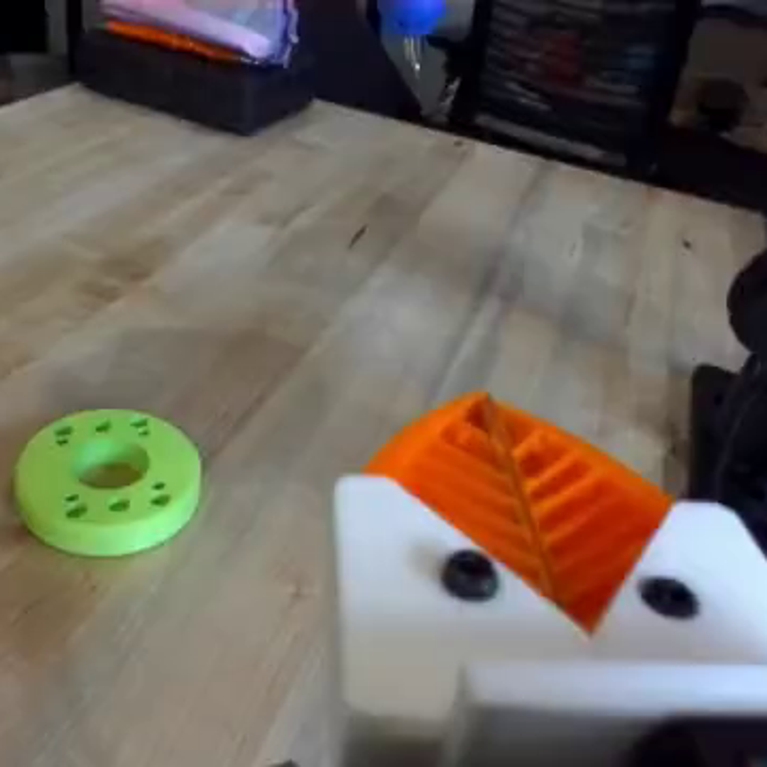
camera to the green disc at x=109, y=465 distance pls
16.1 in
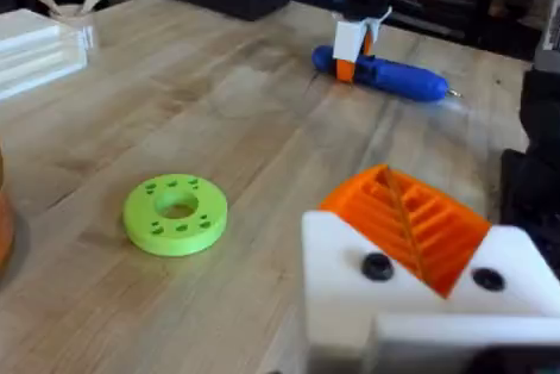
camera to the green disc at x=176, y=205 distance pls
16.1 in
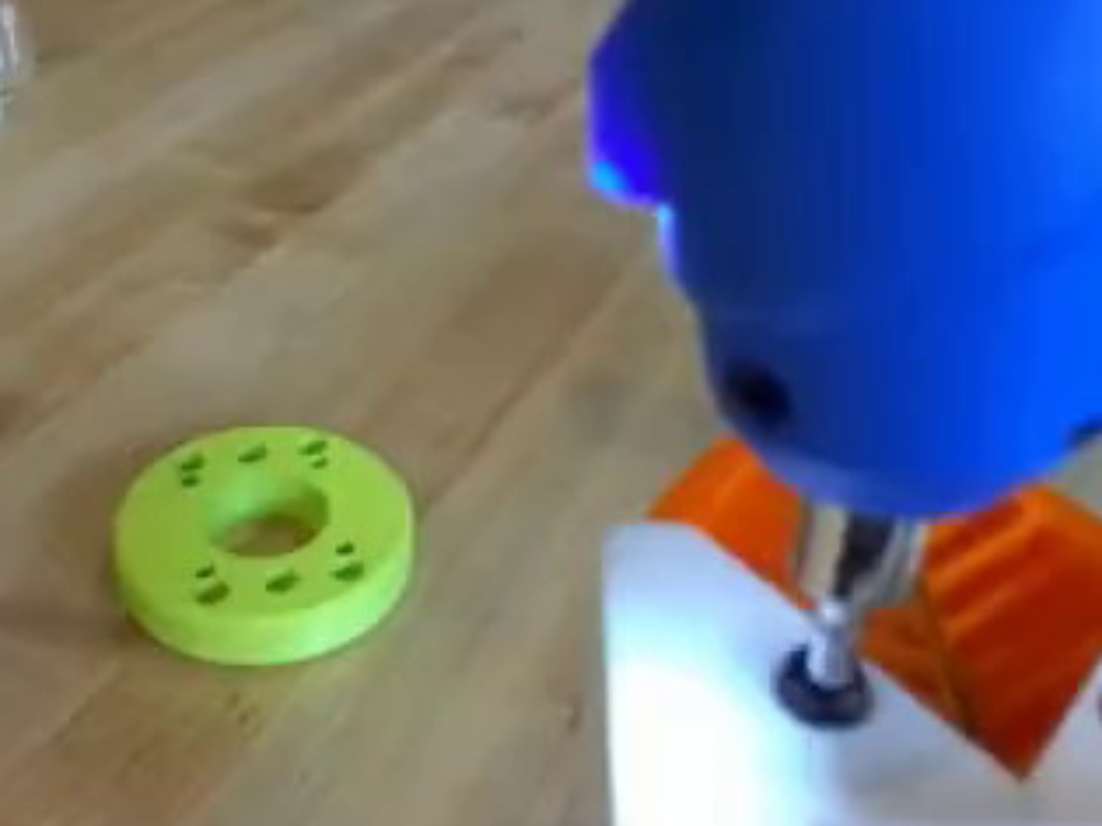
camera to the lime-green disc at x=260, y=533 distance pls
16.1 in
